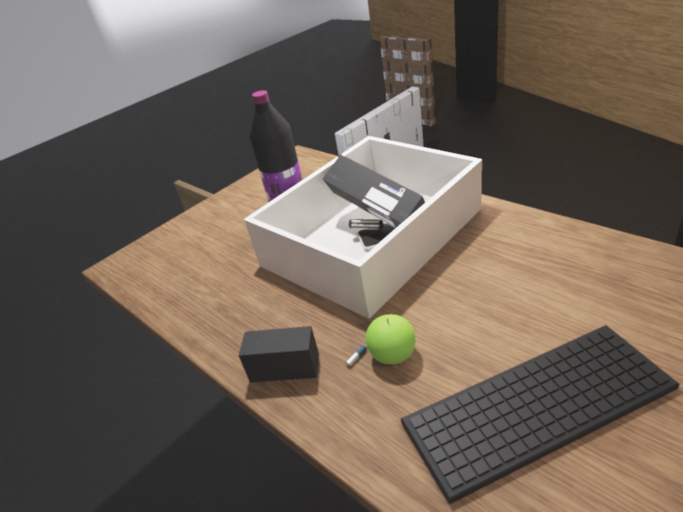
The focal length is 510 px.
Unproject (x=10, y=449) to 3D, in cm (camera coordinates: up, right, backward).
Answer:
(-71.9, -123.1, -188.3)

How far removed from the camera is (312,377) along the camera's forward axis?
0.81 metres

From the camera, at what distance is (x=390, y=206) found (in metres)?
1.00

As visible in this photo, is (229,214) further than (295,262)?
Yes

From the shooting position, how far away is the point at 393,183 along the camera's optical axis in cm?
101.9

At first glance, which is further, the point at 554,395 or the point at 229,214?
the point at 229,214

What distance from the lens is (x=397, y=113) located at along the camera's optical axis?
2.50m

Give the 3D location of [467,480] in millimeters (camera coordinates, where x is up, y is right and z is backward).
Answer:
(-278, 155, -625)

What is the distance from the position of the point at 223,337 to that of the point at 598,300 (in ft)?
2.14

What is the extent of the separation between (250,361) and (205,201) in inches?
26.39

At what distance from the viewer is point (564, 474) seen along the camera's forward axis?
2.060 ft

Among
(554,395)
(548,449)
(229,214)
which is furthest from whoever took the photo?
(229,214)

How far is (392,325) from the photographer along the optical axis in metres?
0.78

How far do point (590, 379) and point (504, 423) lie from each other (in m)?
0.14

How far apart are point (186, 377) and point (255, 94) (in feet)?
4.51

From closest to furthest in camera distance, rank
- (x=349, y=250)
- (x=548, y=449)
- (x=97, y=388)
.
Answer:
1. (x=548, y=449)
2. (x=349, y=250)
3. (x=97, y=388)

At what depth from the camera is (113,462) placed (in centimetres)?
176.3

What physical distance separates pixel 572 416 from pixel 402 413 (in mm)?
227

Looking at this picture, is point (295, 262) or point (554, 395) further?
point (295, 262)

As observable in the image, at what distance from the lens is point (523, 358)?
0.78 meters

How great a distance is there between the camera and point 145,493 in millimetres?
1650

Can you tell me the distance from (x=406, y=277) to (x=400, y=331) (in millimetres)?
202

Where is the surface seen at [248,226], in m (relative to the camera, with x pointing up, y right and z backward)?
(0.059, -0.185, -1.009)
